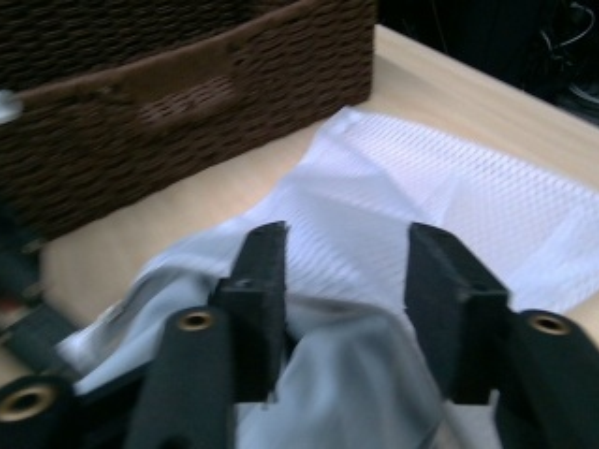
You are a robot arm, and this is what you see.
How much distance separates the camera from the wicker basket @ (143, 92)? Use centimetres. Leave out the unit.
29.5
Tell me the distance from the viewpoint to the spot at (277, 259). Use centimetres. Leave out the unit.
8.8
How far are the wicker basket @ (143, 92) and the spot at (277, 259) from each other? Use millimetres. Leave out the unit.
256
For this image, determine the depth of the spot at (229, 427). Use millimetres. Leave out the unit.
49
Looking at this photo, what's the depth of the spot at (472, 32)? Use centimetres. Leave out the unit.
127.2
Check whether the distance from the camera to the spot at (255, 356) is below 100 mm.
yes
